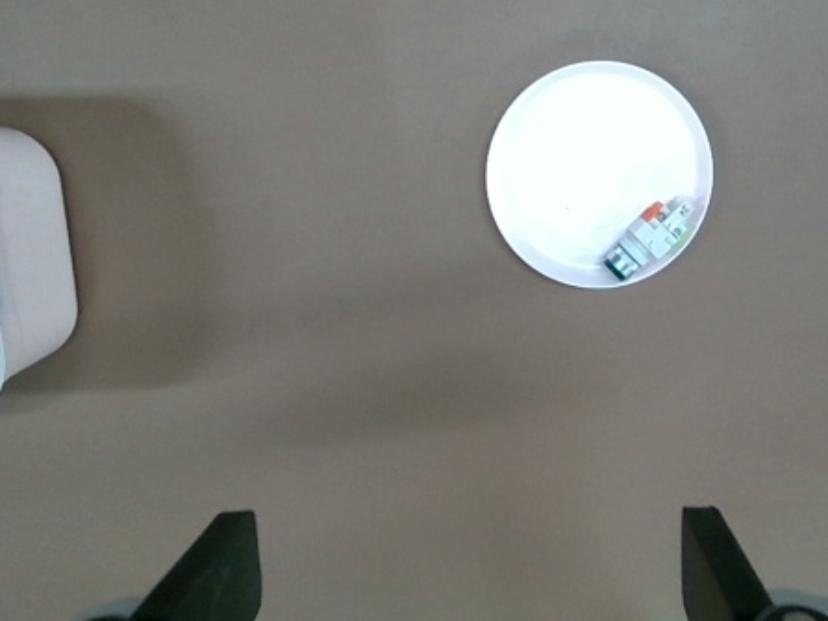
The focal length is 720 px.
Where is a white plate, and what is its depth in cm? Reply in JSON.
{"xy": [601, 139], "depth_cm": 59.6}
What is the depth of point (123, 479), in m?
0.656
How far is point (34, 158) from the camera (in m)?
0.574
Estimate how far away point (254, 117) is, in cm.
60.0
